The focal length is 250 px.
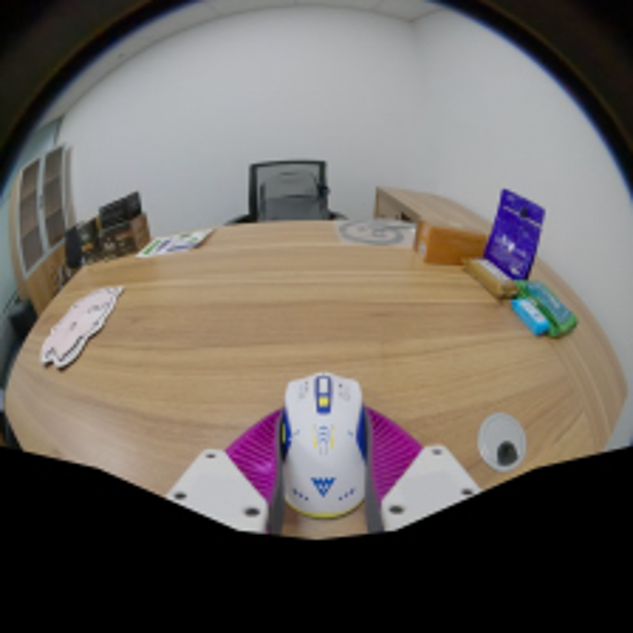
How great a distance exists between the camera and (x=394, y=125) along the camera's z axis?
3.870 ft

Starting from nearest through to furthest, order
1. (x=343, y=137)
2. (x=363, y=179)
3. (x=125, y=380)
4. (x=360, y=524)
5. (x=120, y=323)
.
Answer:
(x=360, y=524) < (x=125, y=380) < (x=120, y=323) < (x=343, y=137) < (x=363, y=179)

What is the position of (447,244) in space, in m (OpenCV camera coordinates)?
(0.253, -0.138, 0.416)

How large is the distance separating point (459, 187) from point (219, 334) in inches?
60.84

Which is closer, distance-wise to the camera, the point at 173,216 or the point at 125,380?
the point at 125,380

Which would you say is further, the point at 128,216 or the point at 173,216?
the point at 173,216

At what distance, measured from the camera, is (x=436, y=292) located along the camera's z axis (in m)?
0.357

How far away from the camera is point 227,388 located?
22.0 cm

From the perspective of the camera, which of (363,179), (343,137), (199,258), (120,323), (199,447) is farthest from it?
(363,179)

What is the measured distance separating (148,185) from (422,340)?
2018 millimetres

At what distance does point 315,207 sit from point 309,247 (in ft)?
2.373

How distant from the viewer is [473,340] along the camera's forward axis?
0.270 m

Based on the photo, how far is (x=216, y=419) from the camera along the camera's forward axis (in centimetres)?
19.2

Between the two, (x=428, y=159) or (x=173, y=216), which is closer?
(x=428, y=159)

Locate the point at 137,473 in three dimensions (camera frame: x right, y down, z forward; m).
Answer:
(-0.158, 0.138, 0.133)

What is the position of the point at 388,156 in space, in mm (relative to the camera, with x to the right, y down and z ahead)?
(469, -1041, 1323)

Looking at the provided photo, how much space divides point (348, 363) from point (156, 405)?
20.3 cm

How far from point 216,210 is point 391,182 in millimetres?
1221

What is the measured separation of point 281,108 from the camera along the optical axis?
1.116m

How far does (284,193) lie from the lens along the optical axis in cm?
109.2

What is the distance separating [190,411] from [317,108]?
166.8cm

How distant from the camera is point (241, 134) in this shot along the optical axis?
121.2 cm

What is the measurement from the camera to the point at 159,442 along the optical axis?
165 millimetres
